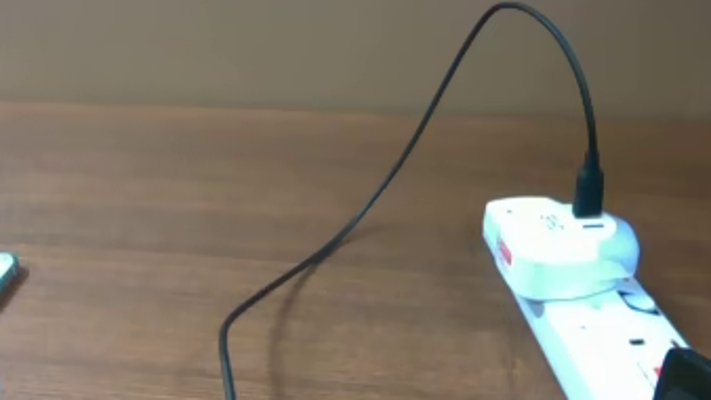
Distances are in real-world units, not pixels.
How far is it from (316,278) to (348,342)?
0.190 ft

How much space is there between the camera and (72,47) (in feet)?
2.058

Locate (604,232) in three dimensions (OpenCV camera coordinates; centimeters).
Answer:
(13.0, 1.6, 36.7)

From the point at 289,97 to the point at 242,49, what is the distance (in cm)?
6.4

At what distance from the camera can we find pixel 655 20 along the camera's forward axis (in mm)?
594

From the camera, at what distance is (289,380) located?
0.355m

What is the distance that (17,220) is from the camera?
0.473 m

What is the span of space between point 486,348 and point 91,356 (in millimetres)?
209

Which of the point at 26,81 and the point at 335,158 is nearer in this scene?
the point at 335,158

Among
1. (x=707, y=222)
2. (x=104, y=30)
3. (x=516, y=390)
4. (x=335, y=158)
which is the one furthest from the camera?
(x=104, y=30)

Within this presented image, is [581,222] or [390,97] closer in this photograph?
[581,222]

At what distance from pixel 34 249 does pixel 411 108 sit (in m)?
0.353

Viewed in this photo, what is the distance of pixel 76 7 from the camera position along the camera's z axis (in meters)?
0.607

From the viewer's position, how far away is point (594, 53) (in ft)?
2.011

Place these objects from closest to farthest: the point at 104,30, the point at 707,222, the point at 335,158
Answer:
1. the point at 707,222
2. the point at 335,158
3. the point at 104,30

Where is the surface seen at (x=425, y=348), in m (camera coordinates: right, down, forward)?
(0.037, 0.078, 0.377)

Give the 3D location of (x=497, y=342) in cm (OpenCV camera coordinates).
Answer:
(7.6, 7.5, 38.1)

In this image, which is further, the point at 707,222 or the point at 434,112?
the point at 434,112

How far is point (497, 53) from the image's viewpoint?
61.6cm

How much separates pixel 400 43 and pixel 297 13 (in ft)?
0.319

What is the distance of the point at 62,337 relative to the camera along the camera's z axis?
37.5cm

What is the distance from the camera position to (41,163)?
544 millimetres

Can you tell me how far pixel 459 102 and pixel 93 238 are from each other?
35.2 cm
